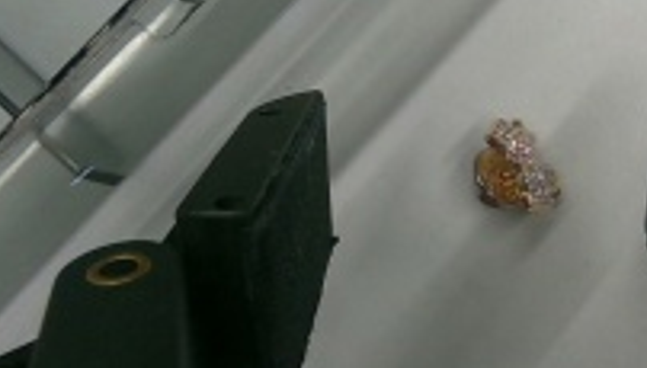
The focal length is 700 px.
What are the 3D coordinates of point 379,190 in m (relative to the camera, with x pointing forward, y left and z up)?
(0.121, -0.010, -0.001)

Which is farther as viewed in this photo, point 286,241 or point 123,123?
point 123,123

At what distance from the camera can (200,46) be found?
10.7cm

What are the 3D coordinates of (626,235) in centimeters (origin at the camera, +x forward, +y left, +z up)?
(11.4, -5.2, -0.9)

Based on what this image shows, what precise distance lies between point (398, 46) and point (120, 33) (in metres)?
0.054

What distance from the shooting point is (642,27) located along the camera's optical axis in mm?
117

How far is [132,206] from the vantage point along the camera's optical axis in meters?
0.128

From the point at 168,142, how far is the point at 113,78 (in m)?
0.037

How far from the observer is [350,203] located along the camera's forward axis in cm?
12.2

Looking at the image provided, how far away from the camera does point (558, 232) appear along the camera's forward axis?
0.116 meters

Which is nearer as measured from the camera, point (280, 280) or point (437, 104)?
point (280, 280)

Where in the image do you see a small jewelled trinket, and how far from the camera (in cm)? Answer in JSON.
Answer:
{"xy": [517, 168], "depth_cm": 11.4}

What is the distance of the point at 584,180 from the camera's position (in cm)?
11.6

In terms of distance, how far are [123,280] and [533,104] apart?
7.7 cm

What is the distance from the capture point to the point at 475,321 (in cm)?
11.6

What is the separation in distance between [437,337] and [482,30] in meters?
0.055

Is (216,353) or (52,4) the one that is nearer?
(216,353)

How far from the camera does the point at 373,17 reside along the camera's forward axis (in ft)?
0.409
